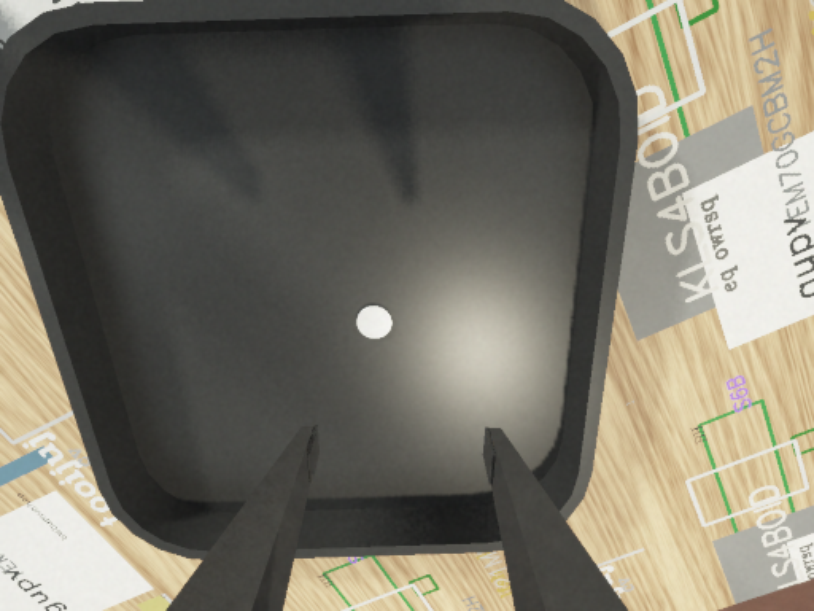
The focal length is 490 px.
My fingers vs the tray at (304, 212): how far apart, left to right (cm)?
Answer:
left by 5.2 cm
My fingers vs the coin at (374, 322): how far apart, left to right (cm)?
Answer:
left by 1.7 cm
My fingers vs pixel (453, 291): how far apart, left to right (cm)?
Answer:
right by 2.9 cm
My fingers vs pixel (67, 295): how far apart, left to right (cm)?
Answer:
left by 17.4 cm
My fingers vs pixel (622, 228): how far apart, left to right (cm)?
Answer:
right by 10.5 cm
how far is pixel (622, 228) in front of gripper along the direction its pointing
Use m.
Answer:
approximately 0.082 m
